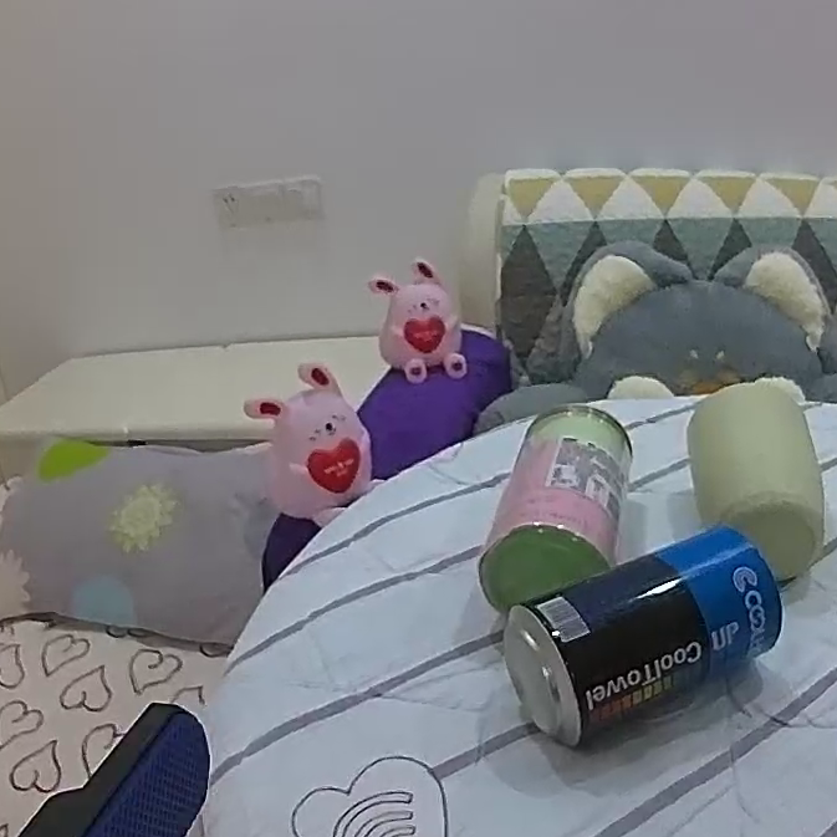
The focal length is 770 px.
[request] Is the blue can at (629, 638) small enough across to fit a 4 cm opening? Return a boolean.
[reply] false
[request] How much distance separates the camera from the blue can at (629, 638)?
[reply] 29 cm
